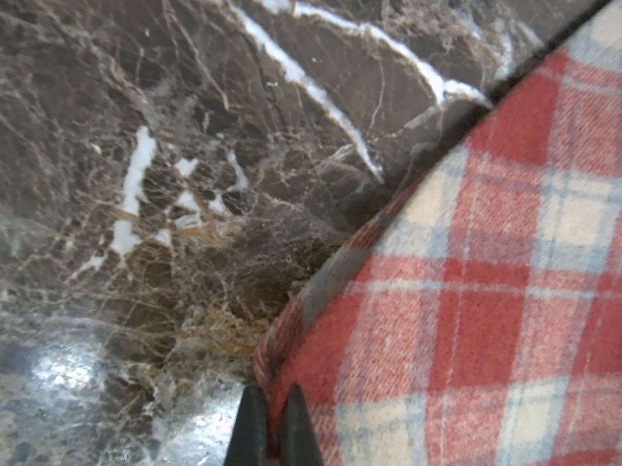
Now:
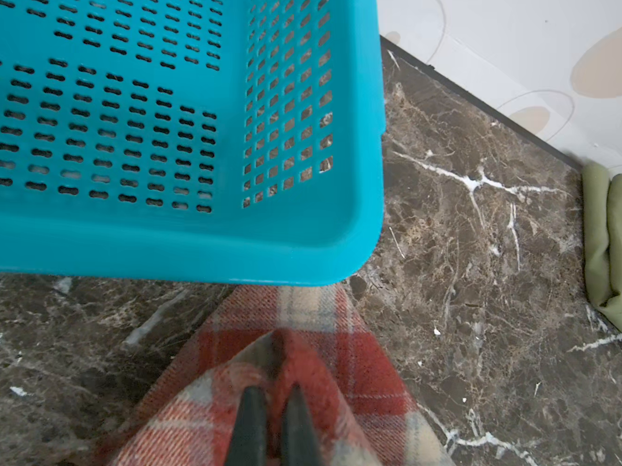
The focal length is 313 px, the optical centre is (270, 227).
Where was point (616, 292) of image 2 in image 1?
out of view
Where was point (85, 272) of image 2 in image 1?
moved
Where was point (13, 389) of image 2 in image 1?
out of view
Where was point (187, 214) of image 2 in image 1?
out of view
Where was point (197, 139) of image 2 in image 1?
out of view
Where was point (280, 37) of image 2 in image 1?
out of view
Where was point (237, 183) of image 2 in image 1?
out of view
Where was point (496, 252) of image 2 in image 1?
out of view
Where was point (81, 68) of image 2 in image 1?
out of view
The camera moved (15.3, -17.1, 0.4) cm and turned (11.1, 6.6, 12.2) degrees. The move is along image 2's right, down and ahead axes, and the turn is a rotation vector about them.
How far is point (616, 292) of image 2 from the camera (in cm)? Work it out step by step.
Same point in image 1: out of view, so can't triangulate
Depth by eye ~ 33.6 cm
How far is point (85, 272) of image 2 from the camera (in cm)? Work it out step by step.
Same point in image 1: it moved, so can't triangulate
Depth by eye ~ 8.3 cm
